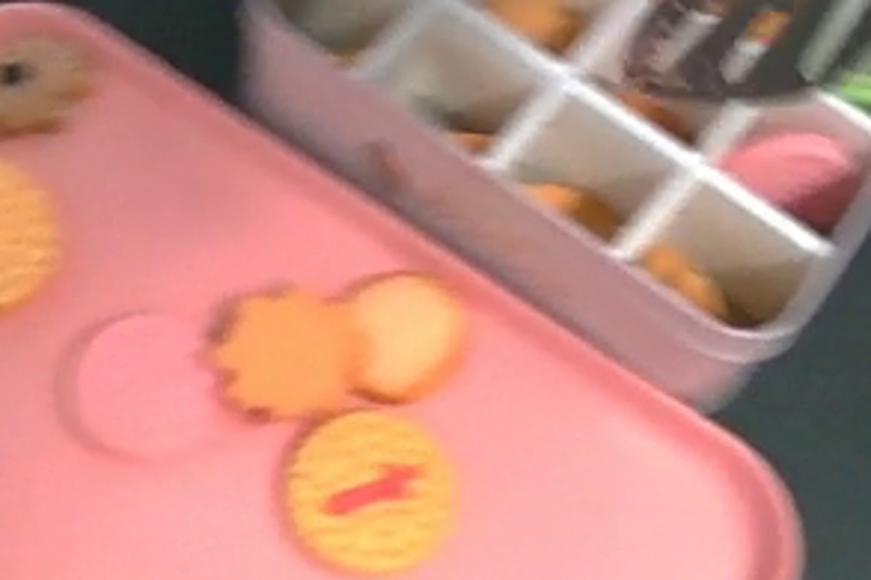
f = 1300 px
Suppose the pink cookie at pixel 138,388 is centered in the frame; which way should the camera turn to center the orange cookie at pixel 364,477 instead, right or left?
right
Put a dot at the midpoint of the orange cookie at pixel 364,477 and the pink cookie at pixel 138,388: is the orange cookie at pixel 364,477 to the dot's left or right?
right
